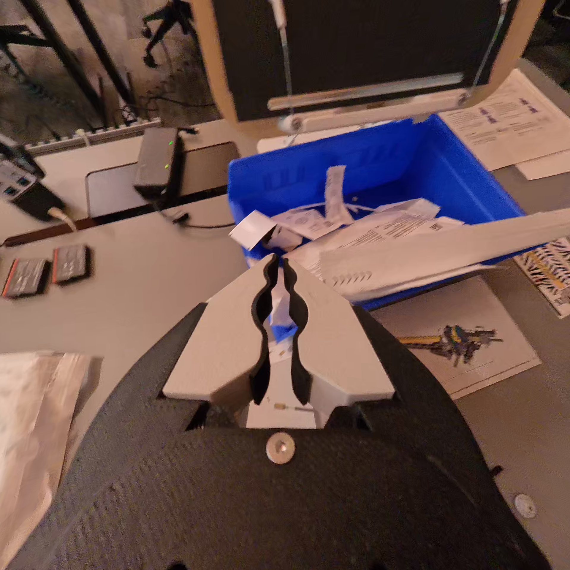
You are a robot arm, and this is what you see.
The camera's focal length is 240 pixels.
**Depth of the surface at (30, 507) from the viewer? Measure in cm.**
22.6 cm

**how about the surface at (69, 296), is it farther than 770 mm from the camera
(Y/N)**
N

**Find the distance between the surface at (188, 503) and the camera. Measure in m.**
0.043 m

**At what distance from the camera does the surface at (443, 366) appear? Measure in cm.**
29.4 cm

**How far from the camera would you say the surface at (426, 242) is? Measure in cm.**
19.9 cm

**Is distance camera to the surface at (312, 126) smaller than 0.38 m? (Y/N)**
Y

